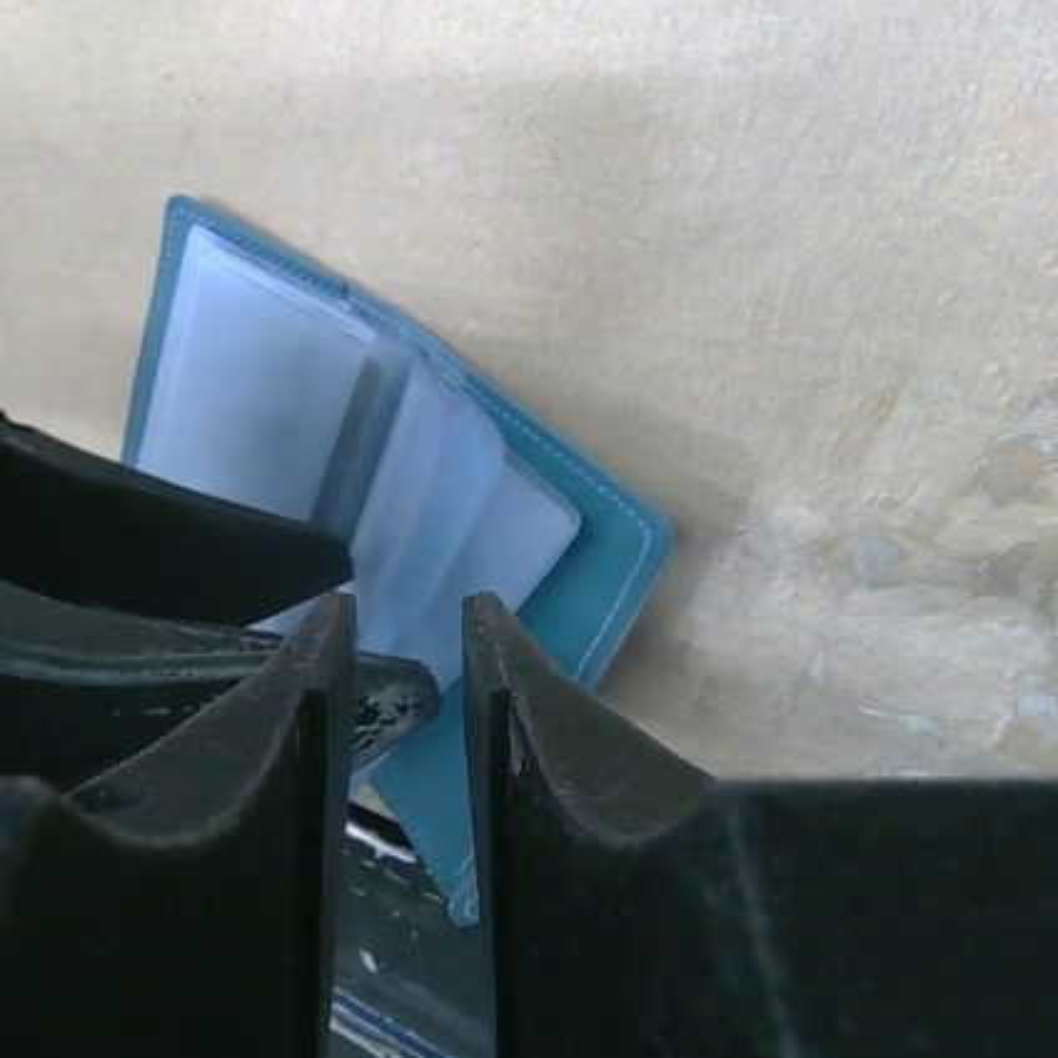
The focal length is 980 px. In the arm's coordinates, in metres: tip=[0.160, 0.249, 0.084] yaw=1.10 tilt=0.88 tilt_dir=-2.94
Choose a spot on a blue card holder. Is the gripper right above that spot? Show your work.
Blue card holder: at (290, 397)
Where the gripper would land: (573, 536)
Gap right in the image ≈ -0.075 m
Gap up in the image ≈ 0.021 m
Image right, in the arm's axes = (cos(yaw), sin(yaw)) = (cos(1.10), sin(1.10)) = (0.454, 0.891)
Image up, in the arm's axes = (-sin(yaw), cos(yaw)) = (-0.891, 0.454)
Move = gap right × image right + gap up × image up = -0.075 × (0.454, 0.891) + 0.021 × (-0.891, 0.454) = (-0.053, -0.057) m
Target = tip + move = (0.160, 0.249) + (-0.053, -0.057) = (0.107, 0.192) m
Distance to move = √((-0.053)² + (-0.057)²) = 0.078 m
Lined up (within 0.02 m)? 0.078 ≥ 0.02, so no
